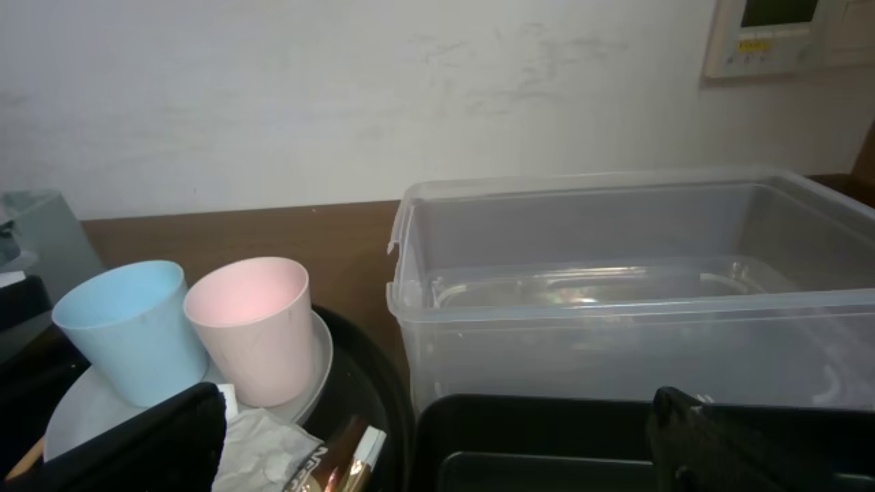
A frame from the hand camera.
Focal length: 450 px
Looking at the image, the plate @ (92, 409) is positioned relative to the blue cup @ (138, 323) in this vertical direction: down.
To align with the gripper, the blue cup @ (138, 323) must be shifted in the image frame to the right.
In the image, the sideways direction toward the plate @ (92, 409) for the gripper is left.
